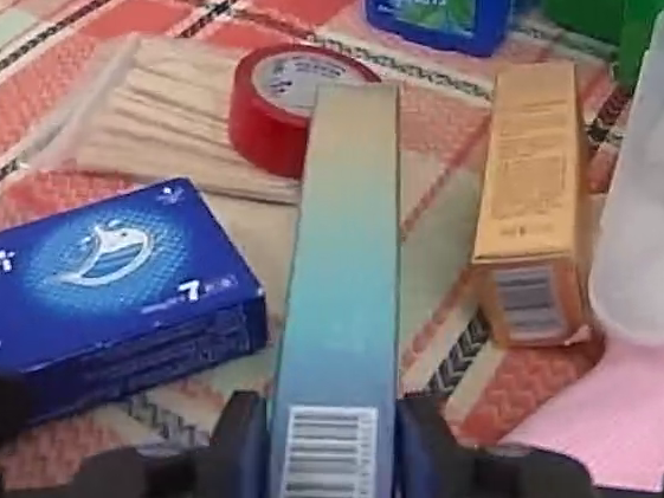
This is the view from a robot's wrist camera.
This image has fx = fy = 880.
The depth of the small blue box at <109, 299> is 19.8 centimeters.
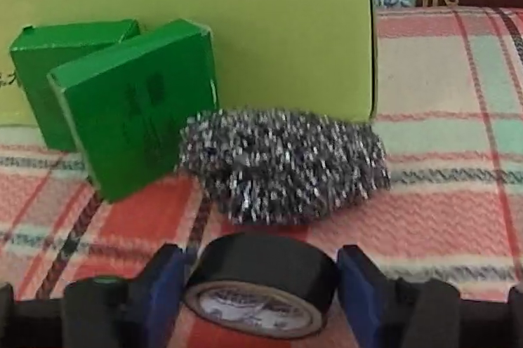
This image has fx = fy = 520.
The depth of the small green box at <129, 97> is 19.9 centimeters.
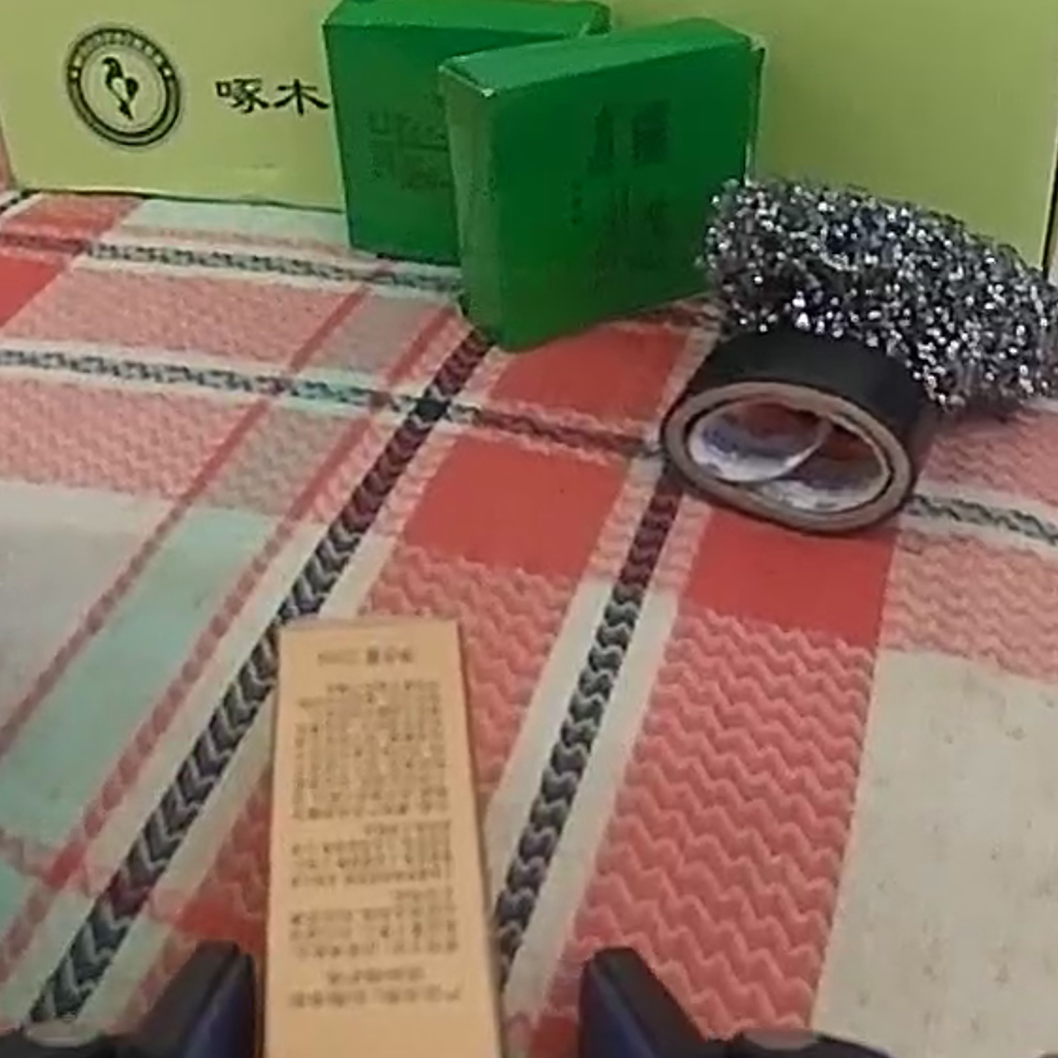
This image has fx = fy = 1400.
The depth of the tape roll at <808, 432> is 24.2 centimeters.
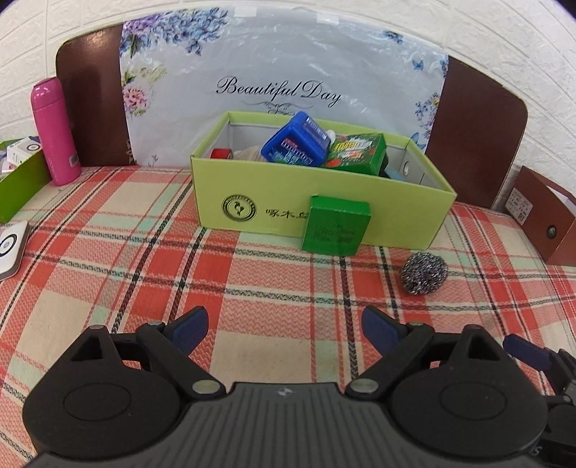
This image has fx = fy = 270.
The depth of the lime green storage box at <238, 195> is 26.0 centimeters.
